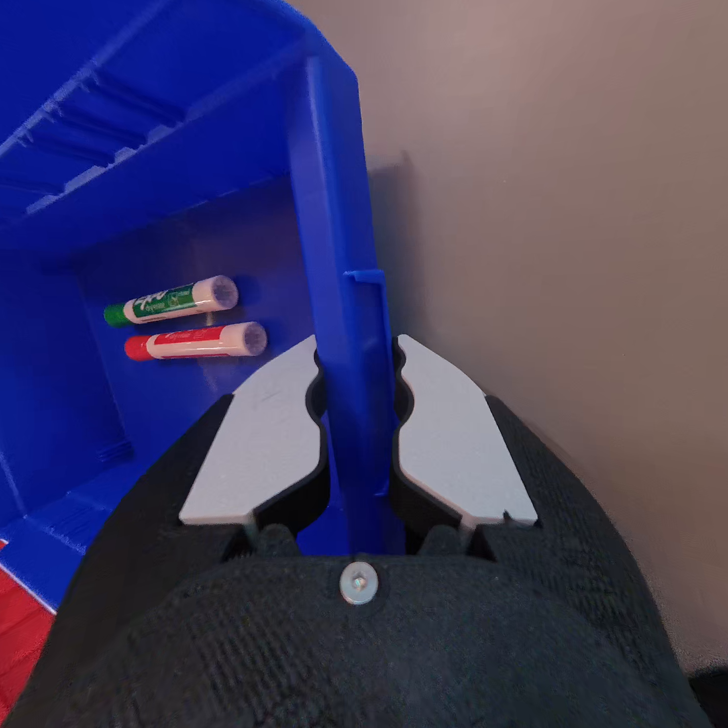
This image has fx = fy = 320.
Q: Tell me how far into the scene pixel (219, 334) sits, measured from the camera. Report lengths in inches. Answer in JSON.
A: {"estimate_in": 6.9}
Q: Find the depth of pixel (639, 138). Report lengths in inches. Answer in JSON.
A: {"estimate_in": 3.8}
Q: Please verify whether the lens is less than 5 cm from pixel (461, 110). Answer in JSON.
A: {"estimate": false}
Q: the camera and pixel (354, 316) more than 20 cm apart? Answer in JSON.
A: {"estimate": false}
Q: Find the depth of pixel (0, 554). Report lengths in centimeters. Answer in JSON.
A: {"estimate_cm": 20.2}
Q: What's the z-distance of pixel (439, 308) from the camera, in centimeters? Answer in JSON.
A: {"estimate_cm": 13.7}
